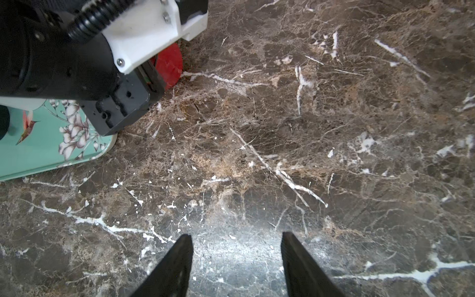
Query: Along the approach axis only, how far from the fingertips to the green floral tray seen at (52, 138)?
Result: The gripper's remaining advance to be level with the green floral tray is 22.9 centimeters.
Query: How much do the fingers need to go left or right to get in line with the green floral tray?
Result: For the fingers to line up with the green floral tray, the hand should shift 34.7 centimeters to the left.
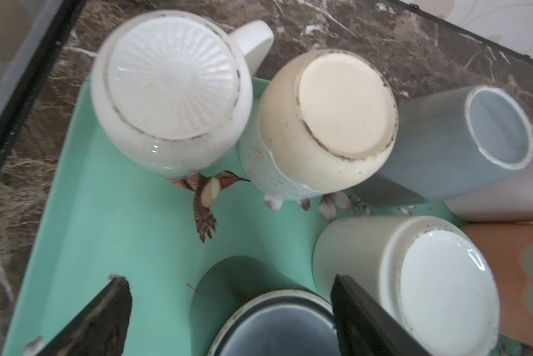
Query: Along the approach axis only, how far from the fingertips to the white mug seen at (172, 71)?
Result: The gripper's remaining advance to be level with the white mug seen at (172, 71) is 7.9 centimeters.
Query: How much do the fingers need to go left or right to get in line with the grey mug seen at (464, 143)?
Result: For the fingers to line up with the grey mug seen at (464, 143), the hand should shift 14.3 centimeters to the right.
